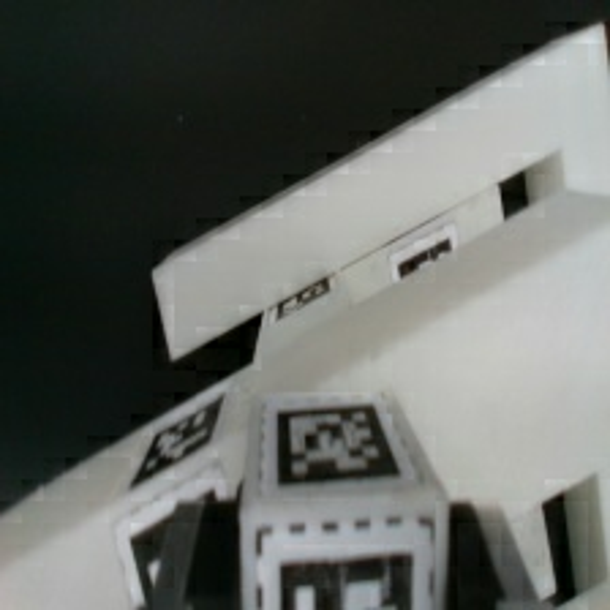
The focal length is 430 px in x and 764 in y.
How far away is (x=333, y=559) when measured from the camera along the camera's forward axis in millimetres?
63

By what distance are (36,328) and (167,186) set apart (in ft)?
0.230

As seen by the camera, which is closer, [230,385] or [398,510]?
[398,510]

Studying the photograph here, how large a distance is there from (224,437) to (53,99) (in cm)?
14.0

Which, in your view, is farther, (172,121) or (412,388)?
(172,121)

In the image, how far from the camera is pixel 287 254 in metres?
0.163

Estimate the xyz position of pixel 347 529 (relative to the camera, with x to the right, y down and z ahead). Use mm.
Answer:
(5, 19, 62)

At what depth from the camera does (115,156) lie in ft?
0.609

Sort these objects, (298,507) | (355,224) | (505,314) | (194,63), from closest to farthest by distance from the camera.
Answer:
(298,507), (505,314), (355,224), (194,63)

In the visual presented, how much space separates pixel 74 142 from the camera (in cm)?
18.5

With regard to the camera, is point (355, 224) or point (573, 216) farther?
point (355, 224)

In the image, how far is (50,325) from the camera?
0.634 feet

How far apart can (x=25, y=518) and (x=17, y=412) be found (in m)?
0.105

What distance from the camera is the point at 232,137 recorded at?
186mm

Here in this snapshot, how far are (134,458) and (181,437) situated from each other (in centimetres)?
1.3

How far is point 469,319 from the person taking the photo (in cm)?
9.4

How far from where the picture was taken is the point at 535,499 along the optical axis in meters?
0.098

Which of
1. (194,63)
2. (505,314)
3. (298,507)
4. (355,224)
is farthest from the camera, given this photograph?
(194,63)

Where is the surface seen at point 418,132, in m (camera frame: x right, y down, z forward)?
(0.040, -0.035, 0.158)

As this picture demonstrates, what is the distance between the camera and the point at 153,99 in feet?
0.602

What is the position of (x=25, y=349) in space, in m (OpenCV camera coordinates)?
(-0.128, 0.013, 0.194)

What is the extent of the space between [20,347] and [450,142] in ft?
0.626

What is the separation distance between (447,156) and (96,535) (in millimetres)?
131
